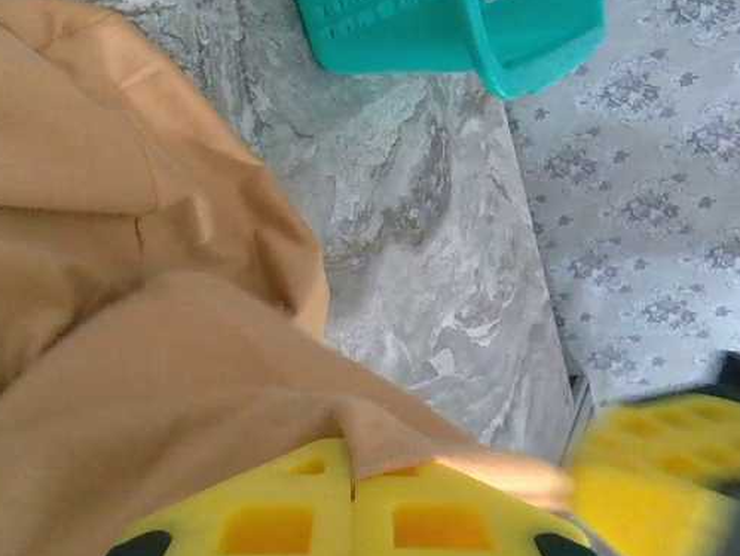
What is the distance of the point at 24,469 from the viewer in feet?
0.432

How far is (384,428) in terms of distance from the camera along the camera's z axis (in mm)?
86

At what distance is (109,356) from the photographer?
149 millimetres

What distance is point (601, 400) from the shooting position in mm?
702

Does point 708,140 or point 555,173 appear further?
point 555,173

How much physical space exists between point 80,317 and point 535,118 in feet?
1.696

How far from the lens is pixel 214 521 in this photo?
6.6 cm

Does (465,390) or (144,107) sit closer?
(144,107)

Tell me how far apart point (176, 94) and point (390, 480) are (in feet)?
0.606

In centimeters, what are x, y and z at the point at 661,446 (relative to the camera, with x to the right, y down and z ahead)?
(8.6, 5.0, 17.6)

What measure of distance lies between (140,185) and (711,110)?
0.509 m

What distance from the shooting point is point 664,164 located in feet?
1.805

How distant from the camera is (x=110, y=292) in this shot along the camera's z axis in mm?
187

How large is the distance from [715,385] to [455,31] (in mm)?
166

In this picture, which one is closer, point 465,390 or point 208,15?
point 208,15

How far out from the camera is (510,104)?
1.945 ft

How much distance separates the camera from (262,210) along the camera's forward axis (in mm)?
257

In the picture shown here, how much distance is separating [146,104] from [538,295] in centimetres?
45.0

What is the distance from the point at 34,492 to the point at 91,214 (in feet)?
0.287

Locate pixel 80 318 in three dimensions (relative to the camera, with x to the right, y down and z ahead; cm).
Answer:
(-8.7, 1.2, 17.2)

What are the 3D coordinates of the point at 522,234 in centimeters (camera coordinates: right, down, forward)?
(14.1, -4.1, 55.0)

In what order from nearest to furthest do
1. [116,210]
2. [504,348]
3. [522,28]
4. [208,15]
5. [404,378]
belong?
1. [116,210]
2. [208,15]
3. [404,378]
4. [522,28]
5. [504,348]

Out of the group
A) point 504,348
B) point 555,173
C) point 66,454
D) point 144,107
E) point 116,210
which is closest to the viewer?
point 66,454
